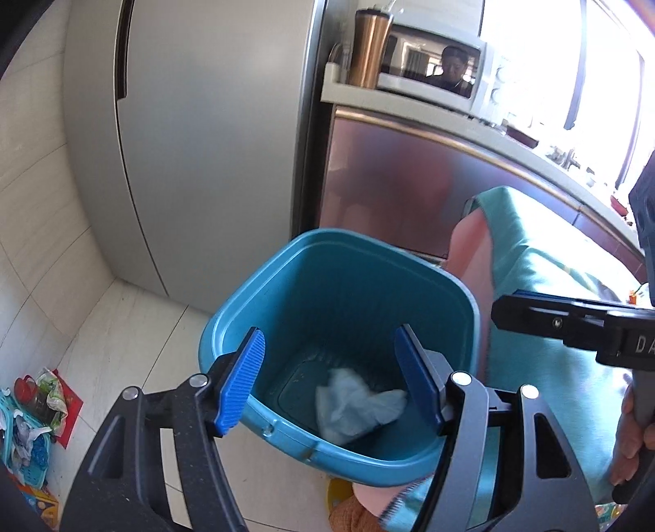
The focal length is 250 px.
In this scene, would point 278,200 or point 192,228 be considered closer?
point 278,200

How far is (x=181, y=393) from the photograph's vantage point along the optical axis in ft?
0.205

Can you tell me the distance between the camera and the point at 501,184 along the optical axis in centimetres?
46.3

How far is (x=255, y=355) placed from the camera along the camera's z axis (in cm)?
10.0

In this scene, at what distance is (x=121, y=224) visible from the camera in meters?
0.647

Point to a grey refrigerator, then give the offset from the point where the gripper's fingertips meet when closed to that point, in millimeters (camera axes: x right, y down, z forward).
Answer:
[204,143], offset (-259, -289, 305)

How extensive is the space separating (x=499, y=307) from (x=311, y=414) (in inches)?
10.41

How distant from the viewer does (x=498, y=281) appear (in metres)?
0.228

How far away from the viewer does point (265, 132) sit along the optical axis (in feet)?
1.349

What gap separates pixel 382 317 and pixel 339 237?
0.102 metres

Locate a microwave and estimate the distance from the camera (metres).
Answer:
(434,73), 0.483 metres

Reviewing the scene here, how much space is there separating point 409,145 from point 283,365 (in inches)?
18.54

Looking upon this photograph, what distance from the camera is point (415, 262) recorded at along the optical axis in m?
0.233

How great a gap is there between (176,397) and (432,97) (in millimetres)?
746

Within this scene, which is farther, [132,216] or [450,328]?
[132,216]

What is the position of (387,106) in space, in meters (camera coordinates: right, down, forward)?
(0.116, -0.316, 0.421)

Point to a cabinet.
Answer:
[409,184]

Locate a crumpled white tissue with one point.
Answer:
[356, 405]

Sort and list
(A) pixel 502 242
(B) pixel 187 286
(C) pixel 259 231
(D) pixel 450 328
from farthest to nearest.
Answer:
(B) pixel 187 286
(C) pixel 259 231
(A) pixel 502 242
(D) pixel 450 328

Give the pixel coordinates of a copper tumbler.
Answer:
(370, 49)

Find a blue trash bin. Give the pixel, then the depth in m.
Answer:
(339, 239), 0.253 m

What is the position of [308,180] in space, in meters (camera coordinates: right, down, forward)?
(-0.049, -0.204, 0.580)

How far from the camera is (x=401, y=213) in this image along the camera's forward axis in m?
0.578
